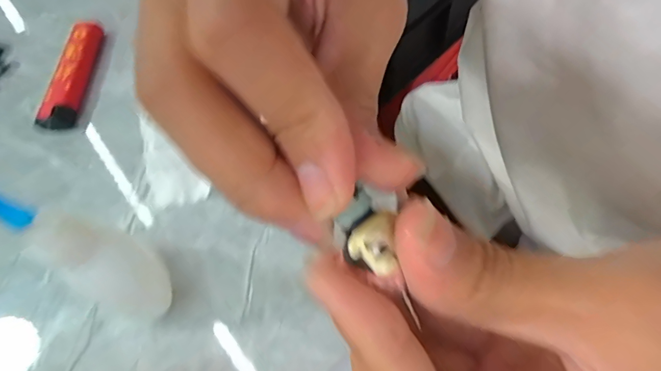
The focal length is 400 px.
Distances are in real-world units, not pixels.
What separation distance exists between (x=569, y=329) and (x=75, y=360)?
6.90 inches

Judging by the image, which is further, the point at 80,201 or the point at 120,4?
the point at 120,4

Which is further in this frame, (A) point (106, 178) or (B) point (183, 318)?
(A) point (106, 178)

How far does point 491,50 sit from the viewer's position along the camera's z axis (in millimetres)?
213

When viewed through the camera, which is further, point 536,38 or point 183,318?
point 536,38

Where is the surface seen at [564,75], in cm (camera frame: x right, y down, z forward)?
(11.1, -5.2, 19.1)

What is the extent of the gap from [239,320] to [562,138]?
7.21 inches

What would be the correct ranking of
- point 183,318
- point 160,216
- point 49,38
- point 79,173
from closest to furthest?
1. point 183,318
2. point 160,216
3. point 79,173
4. point 49,38

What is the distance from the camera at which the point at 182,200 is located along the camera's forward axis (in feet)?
0.625

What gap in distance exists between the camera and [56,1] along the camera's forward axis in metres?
0.279

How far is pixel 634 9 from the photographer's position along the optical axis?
153mm

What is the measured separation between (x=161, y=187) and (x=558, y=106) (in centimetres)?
20.1

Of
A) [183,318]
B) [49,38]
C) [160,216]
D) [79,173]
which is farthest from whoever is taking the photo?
[49,38]

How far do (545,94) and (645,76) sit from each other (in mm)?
47

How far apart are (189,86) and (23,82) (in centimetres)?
23.4

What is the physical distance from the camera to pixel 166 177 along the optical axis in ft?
0.642

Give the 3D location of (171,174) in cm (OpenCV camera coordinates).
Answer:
(-7.8, -0.5, 19.5)

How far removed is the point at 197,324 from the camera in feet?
0.538

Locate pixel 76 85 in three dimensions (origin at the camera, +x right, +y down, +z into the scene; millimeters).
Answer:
(-143, -56, 225)

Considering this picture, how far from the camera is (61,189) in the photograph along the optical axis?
0.203 metres

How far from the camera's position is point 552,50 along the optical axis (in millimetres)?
189

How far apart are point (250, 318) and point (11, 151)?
0.167 m

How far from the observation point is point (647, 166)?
0.176 meters
